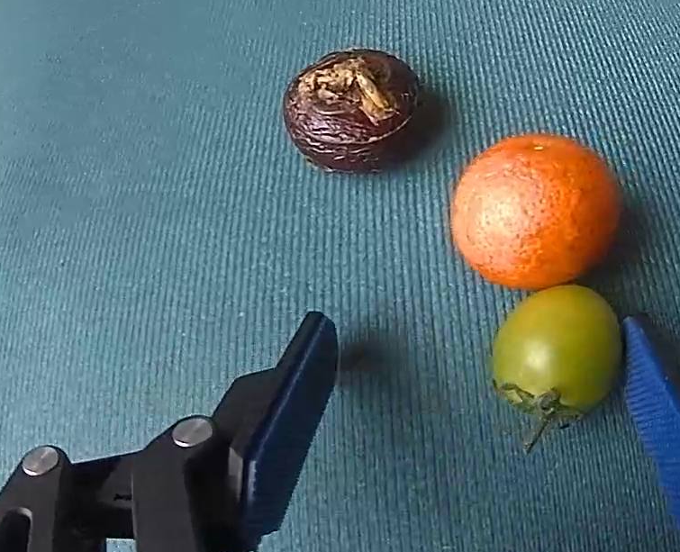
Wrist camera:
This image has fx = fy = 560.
### depth check: the point at (448,67) vs the point at (403,269), which is farther
The point at (448,67).

### For my depth test, please say which of the point at (672,78) and the point at (401,488) is the farther object.
The point at (672,78).

### The point at (171,134): how much farther than the point at (286,104)? Round it. Write numbers in words.
One inch.

### Please determine how far apart the point at (171,134) and the point at (401,488) are. Round it. Write numbers in words.
Five inches.

### Can you measure the point at (403,269) to the point at (174,182)? Round it. Write numbers in words.
Three inches.

### Tell me if the point at (174,182) is nearer to the camera than 3 inches. Return a boolean.
False

### Estimate the real-world distance between the point at (672,78) and the point at (286,104). Round it. Write numbers in words.
Five inches.

